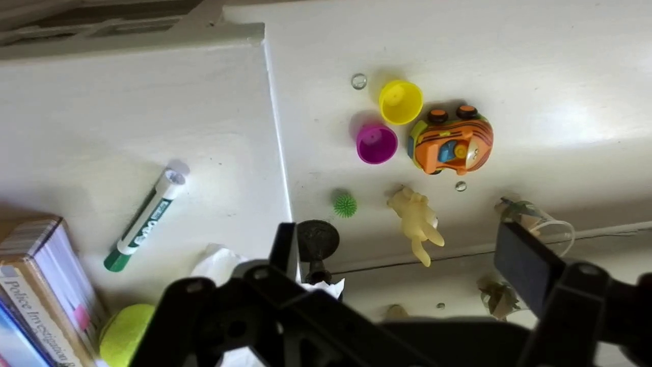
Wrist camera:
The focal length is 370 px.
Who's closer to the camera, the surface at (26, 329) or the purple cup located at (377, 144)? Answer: It looks like the surface at (26, 329) is nearer.
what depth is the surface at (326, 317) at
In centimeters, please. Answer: 8.9 centimeters or so.
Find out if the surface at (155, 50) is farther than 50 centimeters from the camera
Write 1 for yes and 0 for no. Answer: 0
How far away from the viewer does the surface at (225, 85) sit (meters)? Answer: 0.290 meters.
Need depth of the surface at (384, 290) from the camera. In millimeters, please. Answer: About 753 millimeters.
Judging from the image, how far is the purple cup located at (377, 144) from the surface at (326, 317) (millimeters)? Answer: Close to 473 millimeters.
